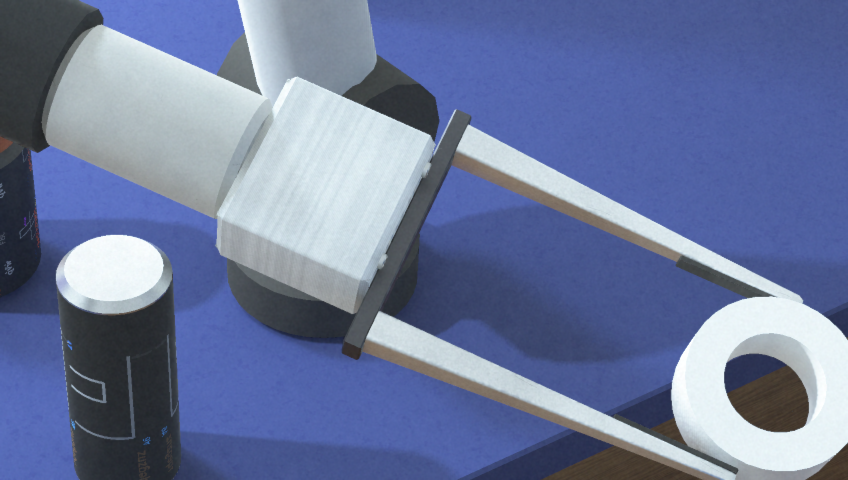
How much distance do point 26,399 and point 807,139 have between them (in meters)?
0.50

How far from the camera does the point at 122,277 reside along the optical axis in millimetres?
945

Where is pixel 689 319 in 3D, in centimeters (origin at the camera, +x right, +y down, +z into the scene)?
(14.5, 4.4, 113.7)

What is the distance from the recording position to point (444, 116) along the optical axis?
4.140ft

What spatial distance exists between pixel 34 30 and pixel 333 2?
0.36 meters

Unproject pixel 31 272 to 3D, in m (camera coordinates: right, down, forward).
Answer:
(-0.213, 0.018, 1.128)

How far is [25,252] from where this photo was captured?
1.11 metres

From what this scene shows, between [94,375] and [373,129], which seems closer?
[373,129]

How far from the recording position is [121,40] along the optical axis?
646mm

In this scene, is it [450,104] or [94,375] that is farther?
[450,104]

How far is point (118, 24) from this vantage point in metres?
1.32

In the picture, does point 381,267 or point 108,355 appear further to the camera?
point 108,355

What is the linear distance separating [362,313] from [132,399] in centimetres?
36.3

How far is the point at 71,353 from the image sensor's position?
3.155ft

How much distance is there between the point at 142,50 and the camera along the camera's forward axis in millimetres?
645

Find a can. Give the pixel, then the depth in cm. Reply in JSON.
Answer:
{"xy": [120, 359], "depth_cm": 95.2}

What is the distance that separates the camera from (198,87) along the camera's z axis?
63.9 centimetres

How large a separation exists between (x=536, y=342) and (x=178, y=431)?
0.21 meters
